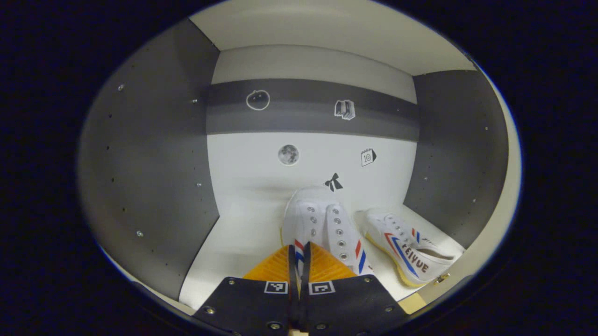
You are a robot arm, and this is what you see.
Query: What's the range from the camera to the surface at <316, 255>? Round it.
Result: 10 cm
Query: What's the camera depth reading for the surface at <278, 272>? Round it.
Result: 8 cm
Query: Q: distance between the surface at <316, 255> and the surface at <249, 276>? Round it.
Result: 6 cm
Query: Report the depth value at the surface at <250, 273>. Round it.
Result: 8 cm
Query: What depth would a depth sensor at the camera report for the surface at <288, 266>? Round it.
Result: 9 cm
Query: How far into the scene is the surface at <348, 271>, counting from the camera? Round it.
Result: 8 cm
Query: Tell me if the surface at <249, 276> is beyond 4.2 cm from the camera.
Result: yes
Query: Please compute the straight-line distance between the surface at <250, 273> and the surface at <348, 271>. Round it.
Result: 7 cm
